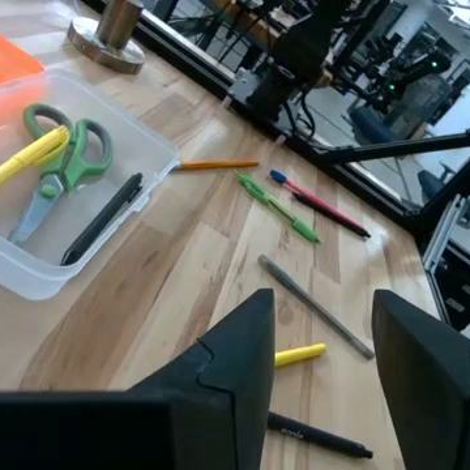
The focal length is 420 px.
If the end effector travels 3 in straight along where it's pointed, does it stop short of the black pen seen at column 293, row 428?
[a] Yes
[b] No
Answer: a
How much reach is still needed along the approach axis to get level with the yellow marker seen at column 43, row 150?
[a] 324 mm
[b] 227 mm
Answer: b
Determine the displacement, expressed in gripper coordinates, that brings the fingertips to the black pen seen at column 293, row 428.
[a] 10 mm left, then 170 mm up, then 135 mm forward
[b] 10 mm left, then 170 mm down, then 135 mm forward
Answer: b
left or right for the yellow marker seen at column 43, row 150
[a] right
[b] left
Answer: b
